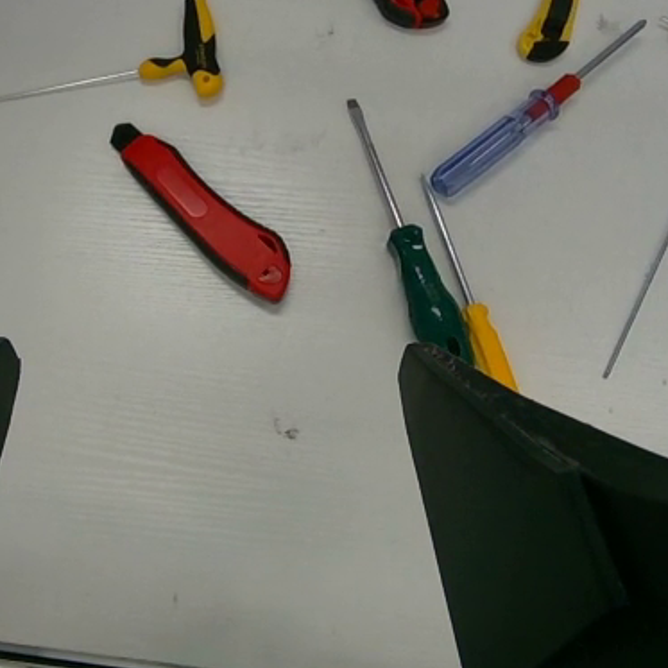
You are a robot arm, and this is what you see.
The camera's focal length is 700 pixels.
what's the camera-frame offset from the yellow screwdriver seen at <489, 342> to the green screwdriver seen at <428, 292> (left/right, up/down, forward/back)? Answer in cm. left 3.7 centimetres, up 3.0 centimetres, back 0.2 centimetres
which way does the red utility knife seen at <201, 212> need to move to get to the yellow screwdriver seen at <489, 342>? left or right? right
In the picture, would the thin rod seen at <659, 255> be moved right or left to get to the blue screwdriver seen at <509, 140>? left
